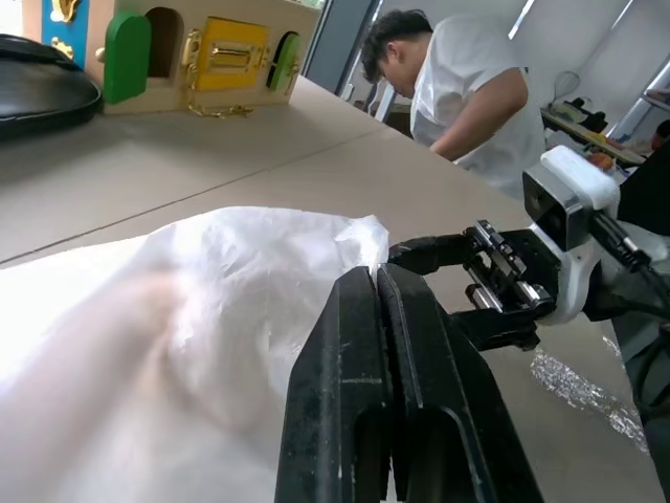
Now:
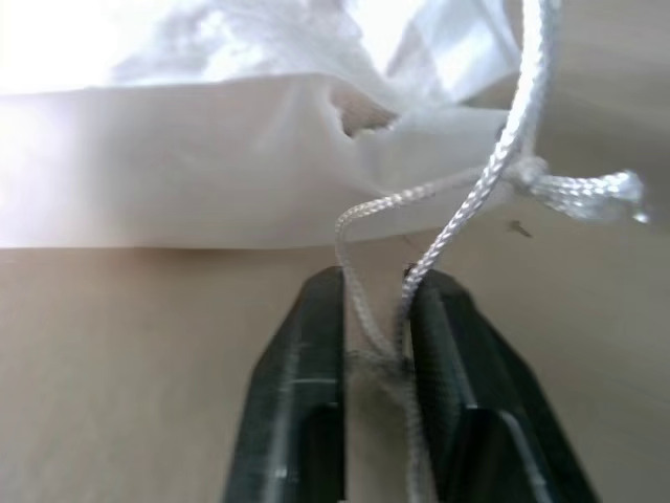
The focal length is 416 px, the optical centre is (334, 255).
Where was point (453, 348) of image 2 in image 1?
on the gripper
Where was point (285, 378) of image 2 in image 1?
on the gripper
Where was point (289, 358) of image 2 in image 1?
on the gripper
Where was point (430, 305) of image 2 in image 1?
on the gripper
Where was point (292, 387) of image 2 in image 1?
on the gripper
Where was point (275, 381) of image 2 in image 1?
on the gripper
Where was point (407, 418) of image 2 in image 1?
out of view
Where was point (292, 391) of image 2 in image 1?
on the gripper
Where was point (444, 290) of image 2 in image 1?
on the gripper
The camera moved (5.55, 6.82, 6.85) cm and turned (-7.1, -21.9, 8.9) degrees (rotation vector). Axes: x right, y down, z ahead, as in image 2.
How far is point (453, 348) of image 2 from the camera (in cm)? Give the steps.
Same point in image 1: it moves with the camera, so can't triangulate
Depth by eye ≈ 6.7 cm
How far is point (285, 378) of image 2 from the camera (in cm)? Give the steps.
Same point in image 1: it moves with the camera, so can't triangulate
Depth by eye ≈ 6.3 cm
